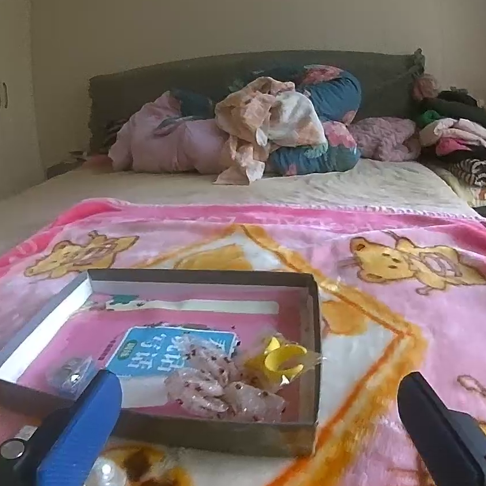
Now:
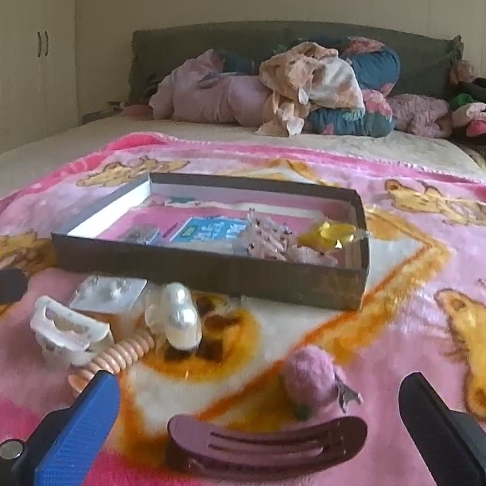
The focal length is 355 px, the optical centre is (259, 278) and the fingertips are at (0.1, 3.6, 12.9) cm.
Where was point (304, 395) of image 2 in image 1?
out of view
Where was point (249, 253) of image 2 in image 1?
[179, 406]
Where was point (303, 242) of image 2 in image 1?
[247, 372]
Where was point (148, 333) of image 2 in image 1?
out of view
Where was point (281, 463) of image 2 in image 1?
out of view
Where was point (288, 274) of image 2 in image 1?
[225, 431]
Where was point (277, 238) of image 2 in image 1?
[215, 373]
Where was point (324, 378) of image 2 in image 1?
out of view
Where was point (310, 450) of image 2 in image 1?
out of view
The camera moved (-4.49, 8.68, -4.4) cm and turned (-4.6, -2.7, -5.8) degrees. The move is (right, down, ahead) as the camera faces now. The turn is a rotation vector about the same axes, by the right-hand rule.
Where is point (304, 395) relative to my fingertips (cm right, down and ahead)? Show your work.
Match in image 1: out of view, so can't triangulate
Estimated depth: about 18.9 cm
Right of the camera: about 2.5 cm
Down from the camera: about 6.6 cm
From the fingertips = (right, down, depth) - fingertips = (2.5, 6.6, 18.9) - (0.1, 3.6, 12.9) = (2.4, 3.0, 6.0) cm
Between the fingers? no
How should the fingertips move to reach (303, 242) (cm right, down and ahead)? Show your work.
Match in image 1: (247, 372)
Lens distortion: small
With the camera's turn undone = (247, 372) rotated by (4.6, 2.7, 5.8) degrees = (256, 341)
Disparity in y = 341 - 242 = 99 px
Pixels from centre = 341 - 278 = 63 px
Depth = (focal length * move down - pixels from centre * move ahead) / disparity = (355 * 8.68 - 63 * (-4.4)) / 99 = (3081.4 - (-277.2)) / 99 = 3358.6 / 99 = 33.9 cm
Right of the camera = (x - centre x) * depth / focal length = (303 - 259) * 33.9 / 355 = 4.2 cm
Down from the camera = (y - centre y) * depth / focal length = (242 - 278) * 33.9 / 355 = -3.4 cm
From the fingertips = (right, down, depth) - fingertips = (4.2, -3.4, 33.9) - (0.1, 3.6, 12.9) = (4.1, -7.0, 21.0) cm
Between the fingers? no
